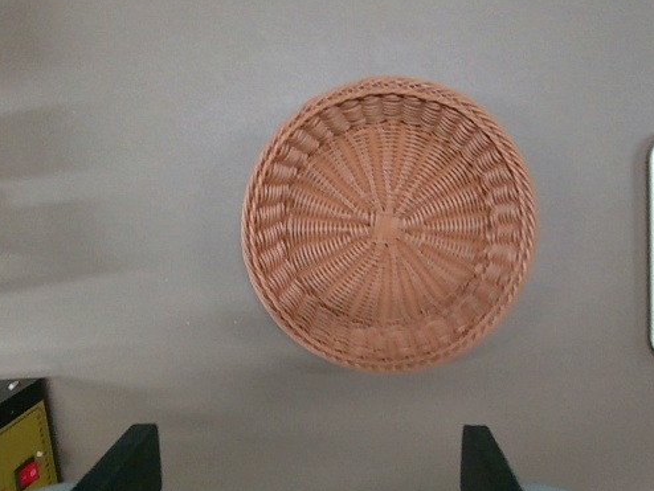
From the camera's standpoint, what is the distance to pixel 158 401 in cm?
59.1

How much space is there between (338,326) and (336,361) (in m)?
0.042

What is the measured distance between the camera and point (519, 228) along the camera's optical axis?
0.512 meters

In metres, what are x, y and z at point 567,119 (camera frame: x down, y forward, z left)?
(-0.135, 0.544, -0.259)

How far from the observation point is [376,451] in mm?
589

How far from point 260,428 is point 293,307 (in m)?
0.162

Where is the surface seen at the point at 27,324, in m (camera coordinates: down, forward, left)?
(0.090, 0.586, 0.335)

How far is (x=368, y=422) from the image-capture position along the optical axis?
586 millimetres

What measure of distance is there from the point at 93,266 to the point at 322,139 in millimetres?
288

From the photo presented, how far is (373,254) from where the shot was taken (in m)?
0.553

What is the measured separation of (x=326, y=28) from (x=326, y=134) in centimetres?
11.1

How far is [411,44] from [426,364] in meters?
0.334

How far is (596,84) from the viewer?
0.540 metres

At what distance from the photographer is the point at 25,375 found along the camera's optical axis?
1.940 ft

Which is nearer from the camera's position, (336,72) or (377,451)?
(336,72)

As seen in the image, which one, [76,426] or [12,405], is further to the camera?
[76,426]

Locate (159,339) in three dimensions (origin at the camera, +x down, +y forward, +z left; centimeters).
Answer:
(10.6, 58.4, 18.8)

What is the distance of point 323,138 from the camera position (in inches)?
21.09

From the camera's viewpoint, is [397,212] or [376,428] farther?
[376,428]

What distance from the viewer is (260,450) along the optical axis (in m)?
0.593

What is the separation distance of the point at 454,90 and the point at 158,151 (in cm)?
31.4
